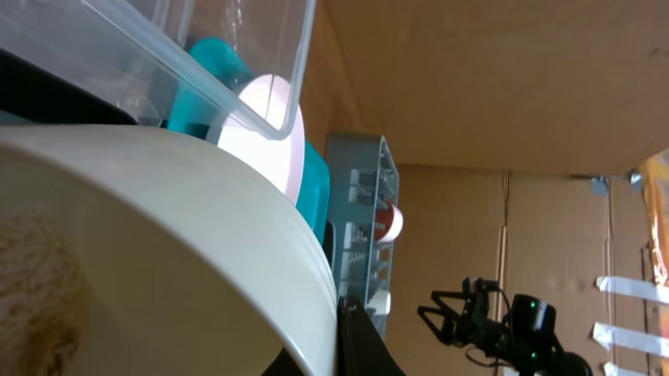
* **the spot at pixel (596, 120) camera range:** 76.9cm.
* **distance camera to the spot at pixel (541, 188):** 108.6cm.
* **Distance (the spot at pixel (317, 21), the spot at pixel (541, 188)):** 93.1cm.
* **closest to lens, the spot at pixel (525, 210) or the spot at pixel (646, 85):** The spot at pixel (646, 85).
